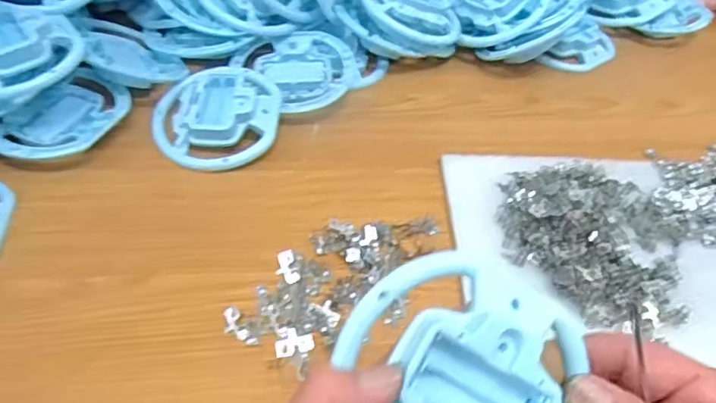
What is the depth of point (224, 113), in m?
0.459
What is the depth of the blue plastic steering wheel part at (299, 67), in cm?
52.0
